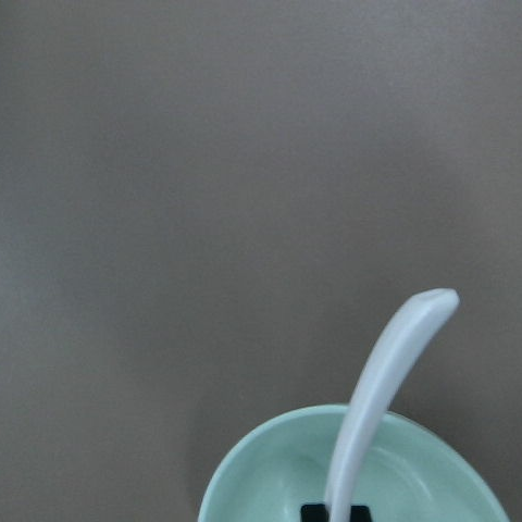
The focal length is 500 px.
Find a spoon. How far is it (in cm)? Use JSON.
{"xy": [422, 315], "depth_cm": 24.5}
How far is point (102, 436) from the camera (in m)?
0.30
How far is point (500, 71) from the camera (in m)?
0.24
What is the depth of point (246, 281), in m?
0.28
